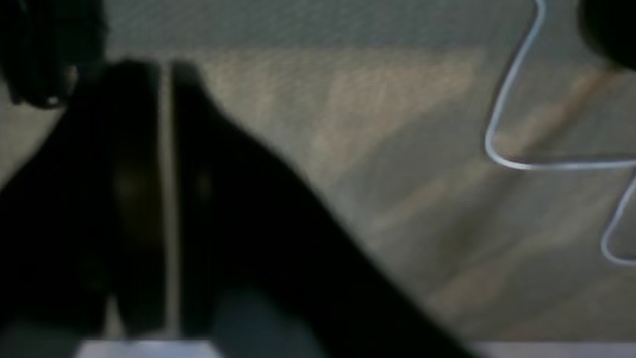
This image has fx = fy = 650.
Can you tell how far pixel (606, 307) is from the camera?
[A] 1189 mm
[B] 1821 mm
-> A
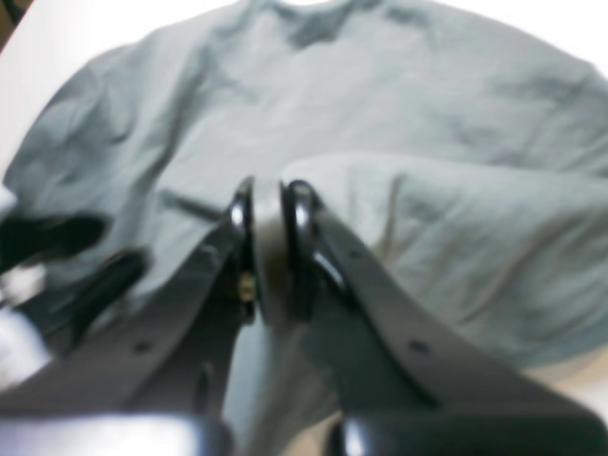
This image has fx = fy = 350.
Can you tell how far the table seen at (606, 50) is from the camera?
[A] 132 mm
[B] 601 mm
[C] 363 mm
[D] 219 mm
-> D
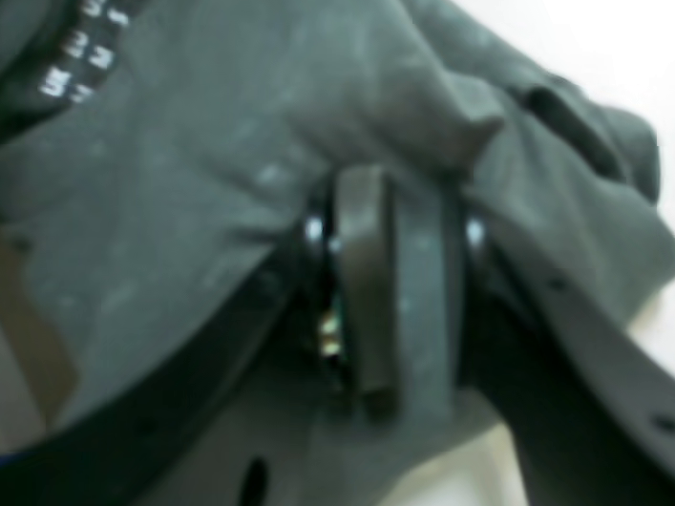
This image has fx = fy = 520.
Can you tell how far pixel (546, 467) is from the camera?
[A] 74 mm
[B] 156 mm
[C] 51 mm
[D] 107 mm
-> A
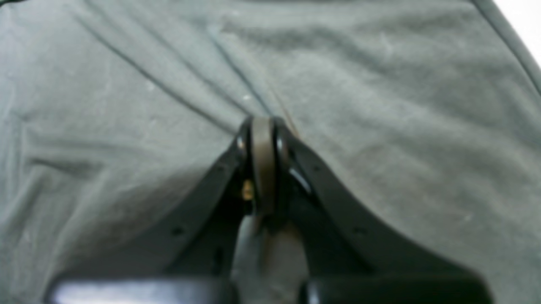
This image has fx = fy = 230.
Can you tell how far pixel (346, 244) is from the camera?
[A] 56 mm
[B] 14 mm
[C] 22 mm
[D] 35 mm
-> A
